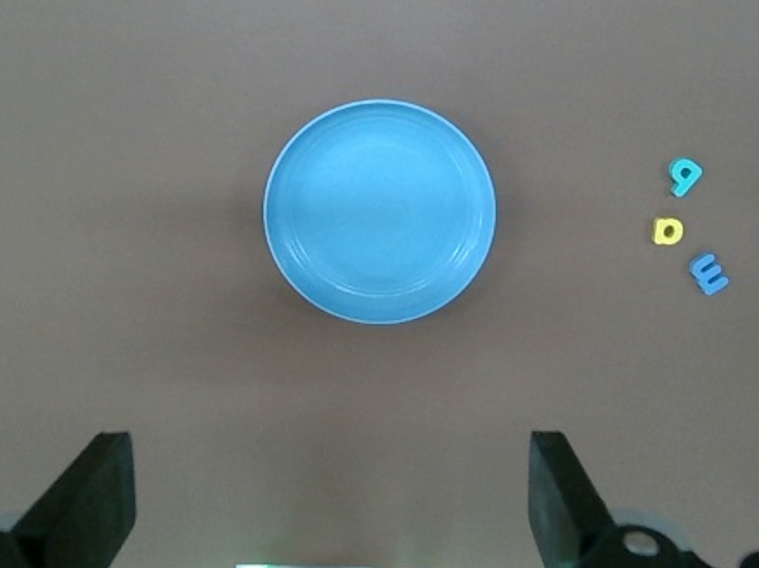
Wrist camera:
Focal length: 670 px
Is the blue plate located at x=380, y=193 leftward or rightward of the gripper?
Right, as far as I can tell.
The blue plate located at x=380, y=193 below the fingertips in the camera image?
No.
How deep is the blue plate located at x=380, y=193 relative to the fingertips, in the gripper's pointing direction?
It's 0.430m.
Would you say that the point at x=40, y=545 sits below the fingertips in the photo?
Yes.
